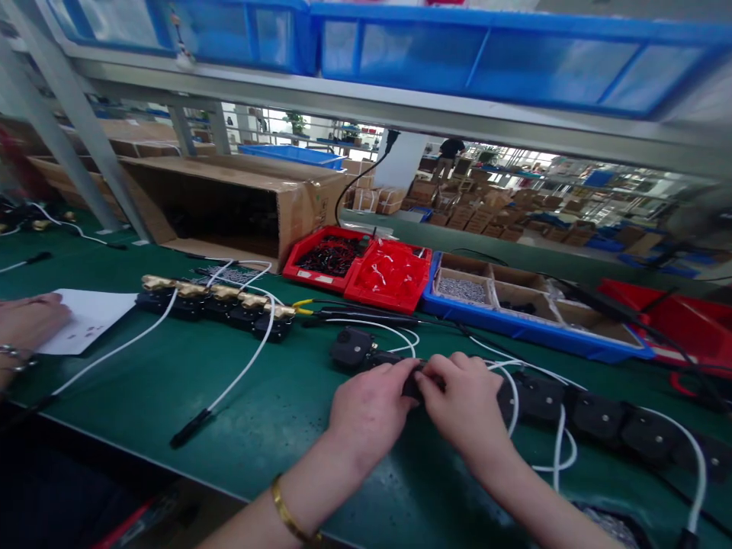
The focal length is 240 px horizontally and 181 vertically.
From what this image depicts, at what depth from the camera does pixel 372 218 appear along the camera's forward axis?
1086mm

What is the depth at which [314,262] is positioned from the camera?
22.66 inches

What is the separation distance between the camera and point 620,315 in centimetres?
53.1

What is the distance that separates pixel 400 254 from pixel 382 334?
0.847 ft

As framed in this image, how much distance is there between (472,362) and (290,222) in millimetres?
471

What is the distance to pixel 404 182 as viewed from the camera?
11.598ft

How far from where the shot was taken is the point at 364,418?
234 millimetres

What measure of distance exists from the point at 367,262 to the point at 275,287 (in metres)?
0.229

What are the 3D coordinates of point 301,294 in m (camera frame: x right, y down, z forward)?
(-0.148, 0.061, 0.541)

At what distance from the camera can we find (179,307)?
0.403 meters

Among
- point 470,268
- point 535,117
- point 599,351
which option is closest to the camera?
point 535,117

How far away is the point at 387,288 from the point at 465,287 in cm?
21.1

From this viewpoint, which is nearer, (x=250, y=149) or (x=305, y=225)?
(x=305, y=225)

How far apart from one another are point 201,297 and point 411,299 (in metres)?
0.400

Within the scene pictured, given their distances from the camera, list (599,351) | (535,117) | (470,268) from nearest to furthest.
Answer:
(535,117)
(599,351)
(470,268)

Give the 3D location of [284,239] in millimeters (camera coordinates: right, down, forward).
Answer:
(-181, -103, 523)

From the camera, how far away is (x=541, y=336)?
0.499 m

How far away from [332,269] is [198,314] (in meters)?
0.286

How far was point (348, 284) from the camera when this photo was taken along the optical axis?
516 mm

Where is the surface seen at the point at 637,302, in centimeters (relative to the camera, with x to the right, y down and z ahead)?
(62.0, 8.4, 56.4)

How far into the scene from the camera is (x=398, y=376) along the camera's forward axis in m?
0.278

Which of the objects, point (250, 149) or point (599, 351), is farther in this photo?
point (250, 149)
